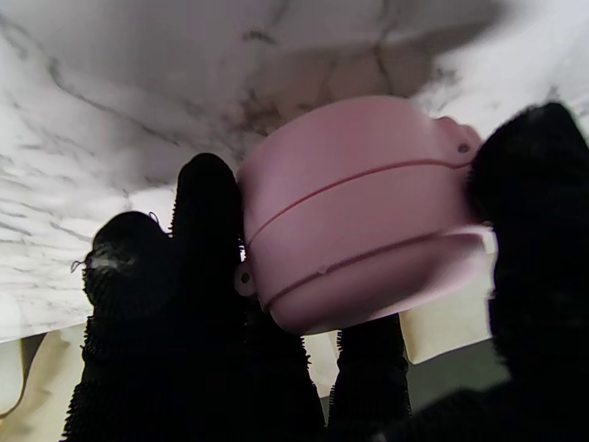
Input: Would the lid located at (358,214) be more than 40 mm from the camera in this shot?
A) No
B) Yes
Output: B
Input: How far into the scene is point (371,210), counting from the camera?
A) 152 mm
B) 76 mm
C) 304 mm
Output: B
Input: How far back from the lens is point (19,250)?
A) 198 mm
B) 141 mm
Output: B
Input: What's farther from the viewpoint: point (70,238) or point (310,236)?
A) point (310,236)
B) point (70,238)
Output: B
